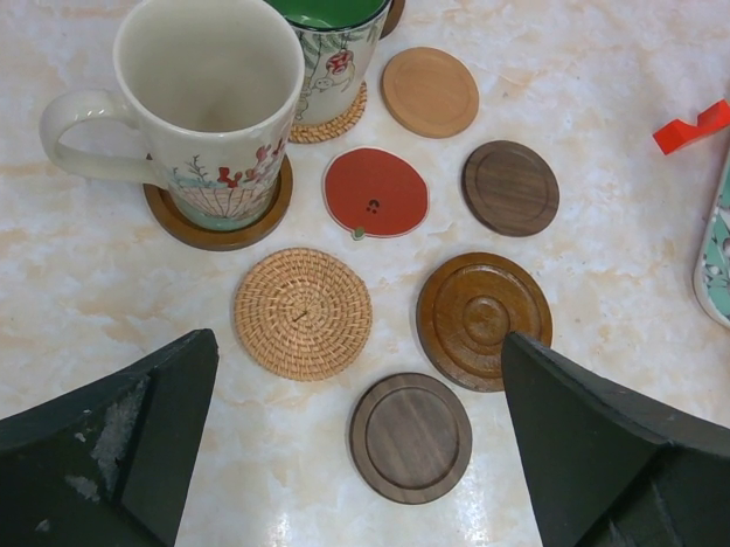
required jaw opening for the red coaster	0.085 meters
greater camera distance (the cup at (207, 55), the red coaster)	The red coaster
